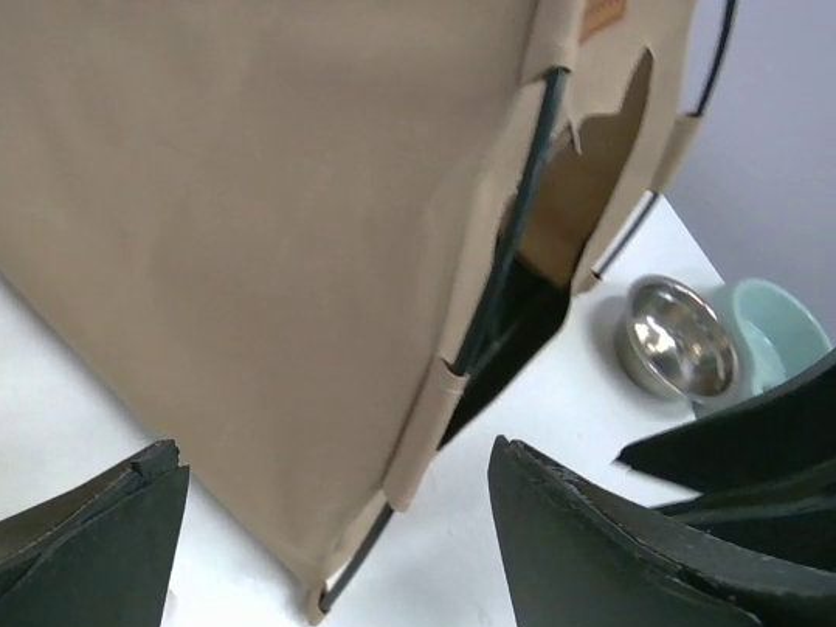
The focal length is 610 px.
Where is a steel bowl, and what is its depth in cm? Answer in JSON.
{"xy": [677, 349], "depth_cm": 58.1}
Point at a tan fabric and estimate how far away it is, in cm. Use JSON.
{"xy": [245, 197], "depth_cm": 25.2}
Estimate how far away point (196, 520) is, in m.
0.36
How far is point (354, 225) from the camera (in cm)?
22.6
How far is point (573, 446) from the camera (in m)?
0.50
